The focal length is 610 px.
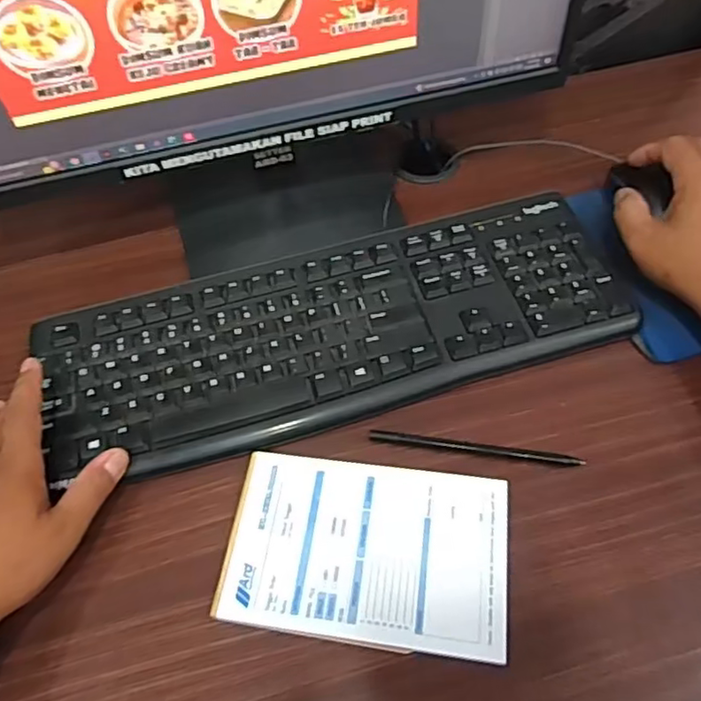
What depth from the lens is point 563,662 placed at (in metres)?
0.336

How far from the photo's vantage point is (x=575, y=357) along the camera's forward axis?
0.443 m

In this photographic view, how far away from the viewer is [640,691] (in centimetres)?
32.4

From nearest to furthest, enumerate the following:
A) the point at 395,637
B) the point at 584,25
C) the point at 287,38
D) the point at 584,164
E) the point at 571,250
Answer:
the point at 395,637 < the point at 287,38 < the point at 571,250 < the point at 584,164 < the point at 584,25

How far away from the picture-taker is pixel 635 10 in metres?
0.635

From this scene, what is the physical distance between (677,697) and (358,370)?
0.260 metres

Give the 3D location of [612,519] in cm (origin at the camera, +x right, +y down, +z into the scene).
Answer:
(16.2, 10.4, 37.9)

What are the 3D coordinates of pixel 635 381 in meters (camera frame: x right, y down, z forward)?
(0.202, 0.022, 0.435)

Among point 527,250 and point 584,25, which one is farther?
point 584,25

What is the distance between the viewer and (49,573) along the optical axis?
350 mm

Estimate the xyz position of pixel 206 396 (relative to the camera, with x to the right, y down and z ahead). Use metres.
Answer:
(-0.100, 0.032, 0.428)

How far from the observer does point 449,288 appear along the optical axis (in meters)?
0.466

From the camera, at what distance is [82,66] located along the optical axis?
0.407m

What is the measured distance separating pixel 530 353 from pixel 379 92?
0.236 meters

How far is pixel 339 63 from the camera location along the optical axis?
0.456m

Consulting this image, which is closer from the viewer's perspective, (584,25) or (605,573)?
(605,573)

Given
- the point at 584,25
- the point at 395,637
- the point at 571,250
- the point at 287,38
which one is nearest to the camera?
the point at 395,637

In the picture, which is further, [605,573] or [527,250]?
[527,250]

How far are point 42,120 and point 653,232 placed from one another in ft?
1.434

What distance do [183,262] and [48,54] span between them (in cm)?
18.2

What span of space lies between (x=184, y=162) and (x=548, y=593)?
0.397 meters

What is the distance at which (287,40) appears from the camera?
431 millimetres

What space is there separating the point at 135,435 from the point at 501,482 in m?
0.243
